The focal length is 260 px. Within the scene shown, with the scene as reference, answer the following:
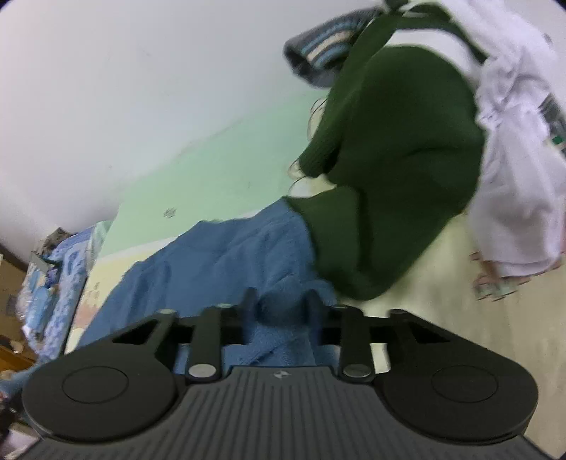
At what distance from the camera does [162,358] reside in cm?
6.5

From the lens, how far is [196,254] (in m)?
0.289

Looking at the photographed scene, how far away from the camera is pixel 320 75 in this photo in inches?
12.14

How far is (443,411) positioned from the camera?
0.037 metres

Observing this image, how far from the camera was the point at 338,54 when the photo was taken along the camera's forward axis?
0.235 m

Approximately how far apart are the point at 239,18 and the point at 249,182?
0.837ft

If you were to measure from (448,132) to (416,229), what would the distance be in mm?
82

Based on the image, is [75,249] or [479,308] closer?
[479,308]

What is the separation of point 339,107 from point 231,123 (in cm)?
29.4

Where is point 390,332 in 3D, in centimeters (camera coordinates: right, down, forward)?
(3.6, 3.4, 7.8)

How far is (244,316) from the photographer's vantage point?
0.305ft

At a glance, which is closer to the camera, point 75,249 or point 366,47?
point 366,47

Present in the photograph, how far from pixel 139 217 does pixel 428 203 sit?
47.9cm

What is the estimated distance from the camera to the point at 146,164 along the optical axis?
53.6cm

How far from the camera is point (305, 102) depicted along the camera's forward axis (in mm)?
386

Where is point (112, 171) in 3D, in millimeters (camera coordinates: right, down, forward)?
(-423, -145, 553)

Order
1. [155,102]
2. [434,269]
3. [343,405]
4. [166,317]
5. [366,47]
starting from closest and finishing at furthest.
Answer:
[343,405]
[166,317]
[434,269]
[366,47]
[155,102]
